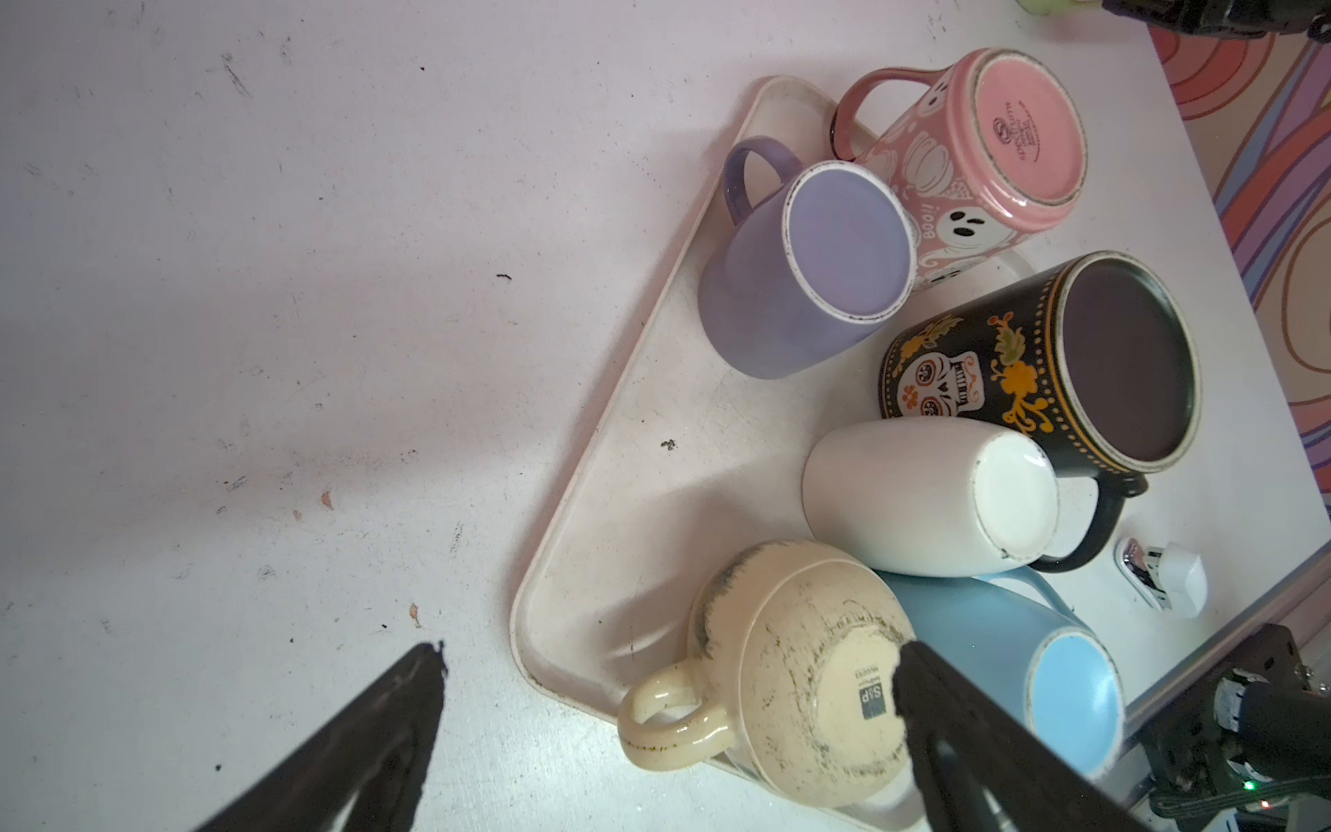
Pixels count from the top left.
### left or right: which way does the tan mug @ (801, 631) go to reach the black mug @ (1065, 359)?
right

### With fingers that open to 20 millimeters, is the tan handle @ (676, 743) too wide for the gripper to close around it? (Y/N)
Y

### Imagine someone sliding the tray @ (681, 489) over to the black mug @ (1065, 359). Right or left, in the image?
right

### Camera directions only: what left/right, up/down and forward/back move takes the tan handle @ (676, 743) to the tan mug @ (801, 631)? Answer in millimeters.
49 to the right, 42 up, 1 back

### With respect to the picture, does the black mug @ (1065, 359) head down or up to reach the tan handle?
down

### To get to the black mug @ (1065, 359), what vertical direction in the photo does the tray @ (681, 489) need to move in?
up

